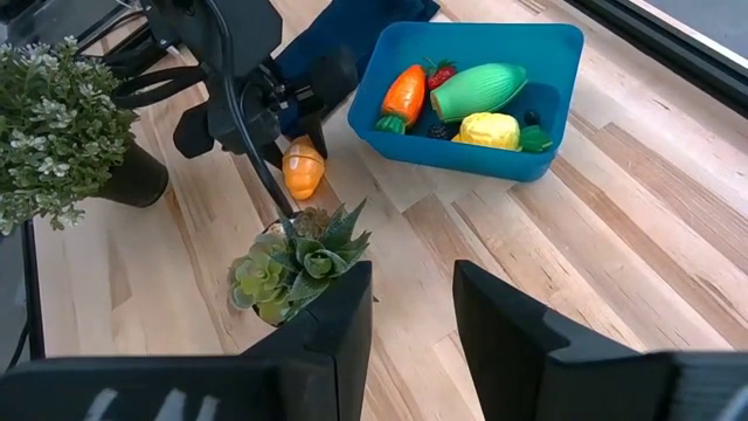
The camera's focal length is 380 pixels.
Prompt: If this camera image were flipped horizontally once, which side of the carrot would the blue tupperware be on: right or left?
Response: Left.

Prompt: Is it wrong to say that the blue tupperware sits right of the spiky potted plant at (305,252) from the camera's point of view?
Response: No.

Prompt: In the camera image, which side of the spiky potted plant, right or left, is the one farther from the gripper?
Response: Left.

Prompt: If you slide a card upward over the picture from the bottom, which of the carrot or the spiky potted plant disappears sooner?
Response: The spiky potted plant.

